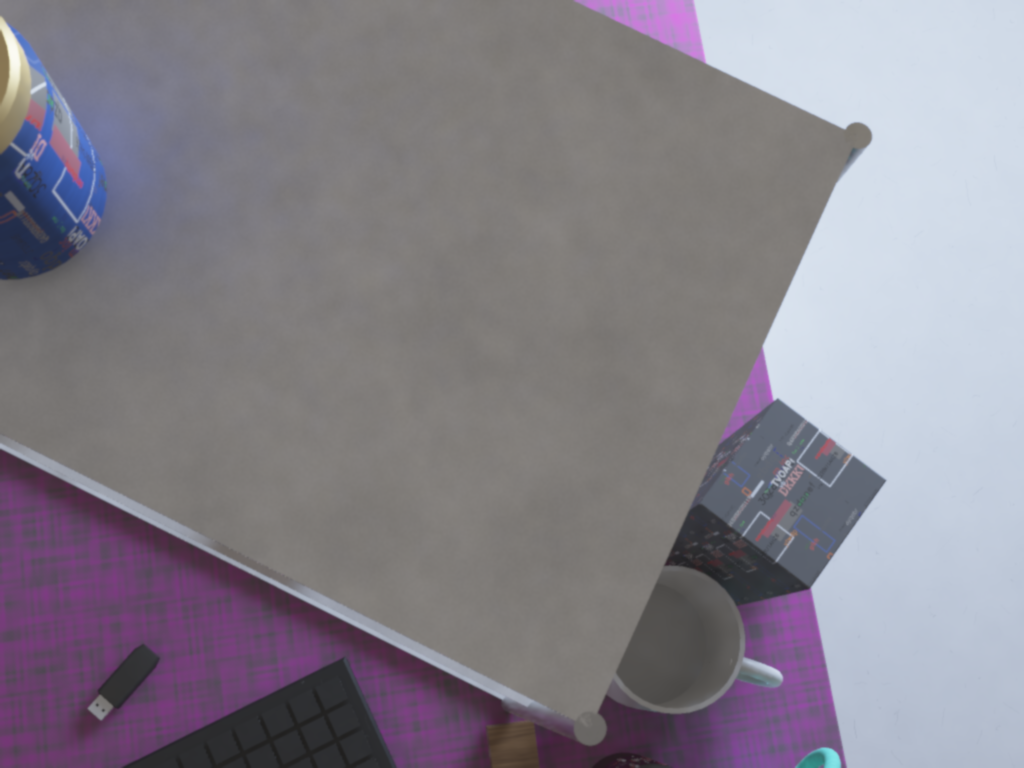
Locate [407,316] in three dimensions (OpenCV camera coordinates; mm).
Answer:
(-38, -25, 461)

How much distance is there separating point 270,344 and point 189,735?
45.1cm

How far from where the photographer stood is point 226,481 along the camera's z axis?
0.443 meters

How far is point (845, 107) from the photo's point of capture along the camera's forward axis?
1.805 metres

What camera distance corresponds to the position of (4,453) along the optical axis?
862mm

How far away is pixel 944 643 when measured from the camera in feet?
5.384

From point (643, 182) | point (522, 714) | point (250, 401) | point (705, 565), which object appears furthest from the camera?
point (705, 565)

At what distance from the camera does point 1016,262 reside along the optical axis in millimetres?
1769

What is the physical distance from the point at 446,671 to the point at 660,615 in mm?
150

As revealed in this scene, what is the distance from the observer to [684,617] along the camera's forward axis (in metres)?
0.864

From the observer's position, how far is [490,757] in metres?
0.821

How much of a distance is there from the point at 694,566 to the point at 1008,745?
1.001 meters

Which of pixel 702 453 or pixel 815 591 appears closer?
pixel 702 453

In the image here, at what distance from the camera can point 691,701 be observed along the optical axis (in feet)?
2.592

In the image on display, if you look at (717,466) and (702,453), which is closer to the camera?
(702,453)

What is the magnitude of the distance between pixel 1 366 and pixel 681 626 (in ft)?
1.765

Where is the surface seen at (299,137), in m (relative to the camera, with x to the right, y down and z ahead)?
(-0.080, -0.092, 0.474)
